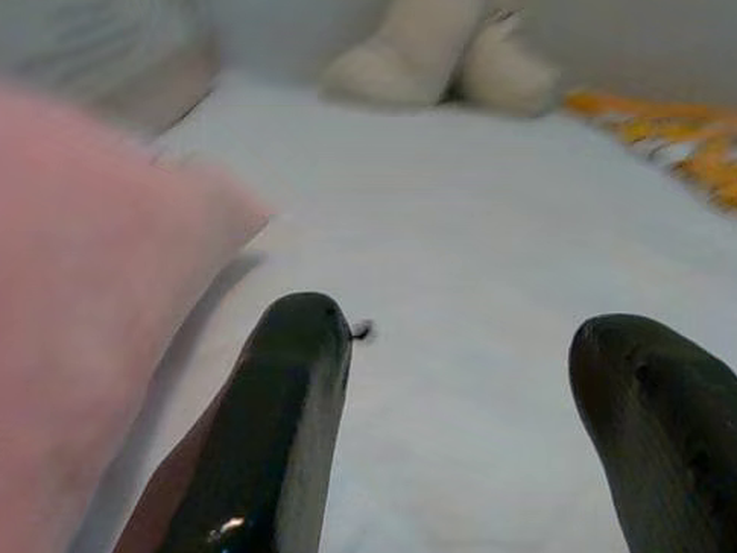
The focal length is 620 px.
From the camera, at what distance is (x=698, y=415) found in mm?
67

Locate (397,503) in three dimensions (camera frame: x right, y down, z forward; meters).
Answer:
(0.015, 0.115, 0.312)

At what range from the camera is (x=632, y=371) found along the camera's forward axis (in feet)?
0.260

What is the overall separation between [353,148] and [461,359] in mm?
549

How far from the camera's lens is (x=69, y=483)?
0.226 meters

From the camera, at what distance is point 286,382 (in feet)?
0.238

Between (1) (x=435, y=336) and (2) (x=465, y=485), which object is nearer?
(2) (x=465, y=485)

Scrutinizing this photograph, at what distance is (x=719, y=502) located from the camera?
0.059 meters

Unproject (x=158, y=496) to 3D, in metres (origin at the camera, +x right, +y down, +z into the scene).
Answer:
(-0.021, 0.022, 0.063)

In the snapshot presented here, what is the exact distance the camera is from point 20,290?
0.243 metres

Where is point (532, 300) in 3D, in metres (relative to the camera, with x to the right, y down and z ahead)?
(0.141, 0.020, 0.525)

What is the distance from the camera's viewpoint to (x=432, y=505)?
313 mm

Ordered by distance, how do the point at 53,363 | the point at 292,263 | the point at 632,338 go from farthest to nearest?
1. the point at 292,263
2. the point at 53,363
3. the point at 632,338

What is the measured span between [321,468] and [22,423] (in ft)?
0.584

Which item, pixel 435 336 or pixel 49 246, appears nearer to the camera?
pixel 49 246

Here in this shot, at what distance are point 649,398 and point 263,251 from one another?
49.7 cm

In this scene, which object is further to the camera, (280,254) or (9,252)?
(280,254)

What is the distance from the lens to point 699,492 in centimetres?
6.2

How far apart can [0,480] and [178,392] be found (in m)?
0.164

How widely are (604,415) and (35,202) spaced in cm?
26.7

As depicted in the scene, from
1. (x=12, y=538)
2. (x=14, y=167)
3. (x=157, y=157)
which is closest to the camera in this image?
(x=12, y=538)

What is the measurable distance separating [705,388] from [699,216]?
2.671 feet

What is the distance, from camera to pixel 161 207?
35.9 cm
